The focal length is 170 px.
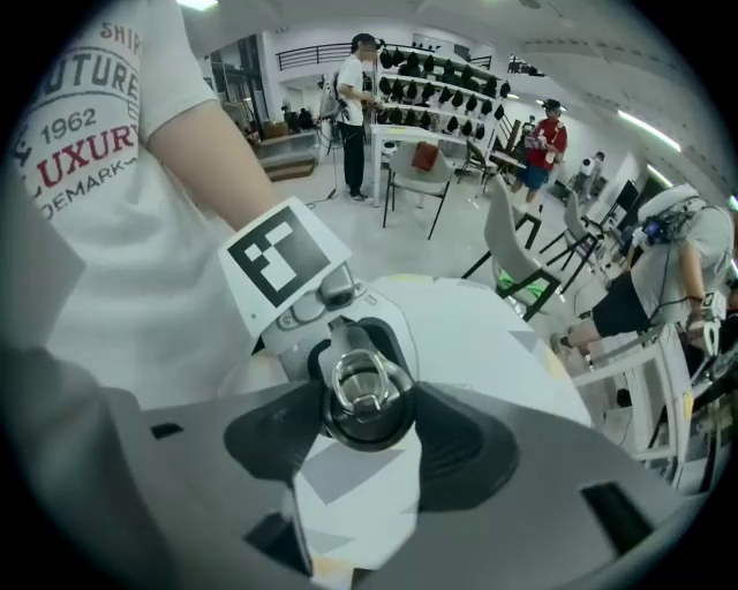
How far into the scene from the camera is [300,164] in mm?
2377

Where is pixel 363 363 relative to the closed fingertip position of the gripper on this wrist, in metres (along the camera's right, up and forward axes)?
(0.001, 0.012, -0.006)

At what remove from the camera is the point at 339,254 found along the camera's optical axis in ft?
0.40

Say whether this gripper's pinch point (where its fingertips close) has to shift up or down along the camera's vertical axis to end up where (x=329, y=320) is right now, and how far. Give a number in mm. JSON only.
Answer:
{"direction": "up", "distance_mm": 31}

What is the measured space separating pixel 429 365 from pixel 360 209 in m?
1.77

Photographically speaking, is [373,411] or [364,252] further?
[364,252]

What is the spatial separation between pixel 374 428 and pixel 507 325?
11.34 inches

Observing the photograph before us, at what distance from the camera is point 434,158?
81.8 cm

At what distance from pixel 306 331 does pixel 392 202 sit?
5.869 ft

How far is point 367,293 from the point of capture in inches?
6.28

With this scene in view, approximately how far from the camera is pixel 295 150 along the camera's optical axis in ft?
9.03

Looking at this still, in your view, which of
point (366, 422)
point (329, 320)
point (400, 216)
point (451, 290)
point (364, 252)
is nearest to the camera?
point (366, 422)

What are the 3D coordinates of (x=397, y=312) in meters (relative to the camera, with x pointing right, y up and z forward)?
(0.023, -0.017, 0.164)

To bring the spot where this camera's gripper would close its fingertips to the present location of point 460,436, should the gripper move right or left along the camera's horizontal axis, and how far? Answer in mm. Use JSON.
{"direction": "right", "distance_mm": 41}

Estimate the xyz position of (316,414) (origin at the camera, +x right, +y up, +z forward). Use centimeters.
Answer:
(-3.8, -8.0, 9.9)

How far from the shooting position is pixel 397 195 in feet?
6.08

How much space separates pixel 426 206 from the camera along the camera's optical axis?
174.6 centimetres

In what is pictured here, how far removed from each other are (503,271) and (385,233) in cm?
102.3

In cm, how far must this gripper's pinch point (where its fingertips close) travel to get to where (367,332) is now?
7.2

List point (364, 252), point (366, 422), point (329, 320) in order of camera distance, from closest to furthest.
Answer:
point (366, 422)
point (329, 320)
point (364, 252)

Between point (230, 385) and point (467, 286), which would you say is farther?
point (467, 286)

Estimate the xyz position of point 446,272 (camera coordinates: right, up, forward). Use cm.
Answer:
(56.7, 17.4, 126.0)

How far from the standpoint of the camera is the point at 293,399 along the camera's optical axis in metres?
0.07

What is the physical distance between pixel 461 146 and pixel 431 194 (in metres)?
2.23

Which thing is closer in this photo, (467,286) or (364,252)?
(467,286)

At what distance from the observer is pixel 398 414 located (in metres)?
0.09

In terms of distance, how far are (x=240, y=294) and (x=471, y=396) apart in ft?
0.46
